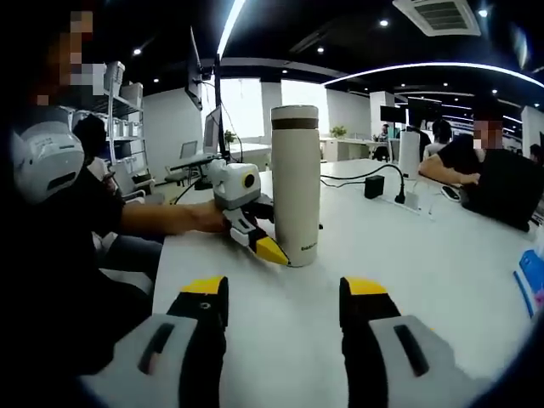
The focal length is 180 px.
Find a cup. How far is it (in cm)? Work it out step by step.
Location: (295, 184)
Edge pixels: (272, 185), (320, 185)
Apparent size = 320 - 272 = 48 px
Physical size ≈ 6.0 cm
Distance = focal length × physical size / apparent size = 180 × 6.0 / 48 = 22.5 cm
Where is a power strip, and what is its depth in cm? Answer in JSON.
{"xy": [410, 209], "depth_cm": 39.3}
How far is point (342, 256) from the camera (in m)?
0.269
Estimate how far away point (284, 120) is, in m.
0.190
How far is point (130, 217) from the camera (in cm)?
30.9
